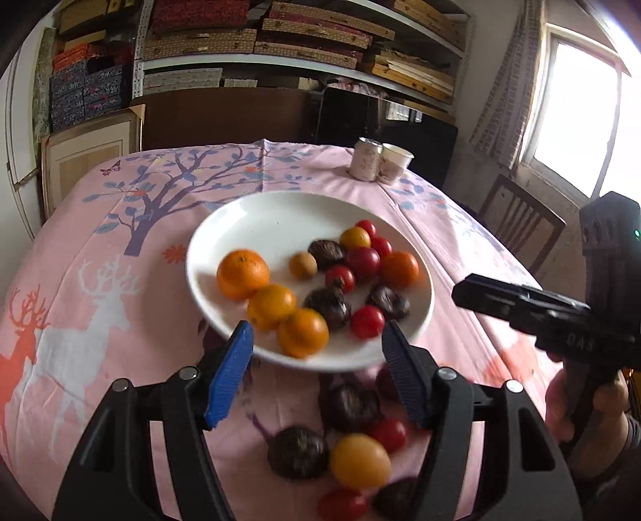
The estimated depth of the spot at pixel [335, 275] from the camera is 9.0 inches.
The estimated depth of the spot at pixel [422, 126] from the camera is 47.3 inches.
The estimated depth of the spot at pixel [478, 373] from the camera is 7.9 inches.
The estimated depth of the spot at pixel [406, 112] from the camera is 44.5 inches.
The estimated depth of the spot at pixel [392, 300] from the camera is 8.9 inches.
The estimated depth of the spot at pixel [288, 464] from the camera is 4.4 inches.
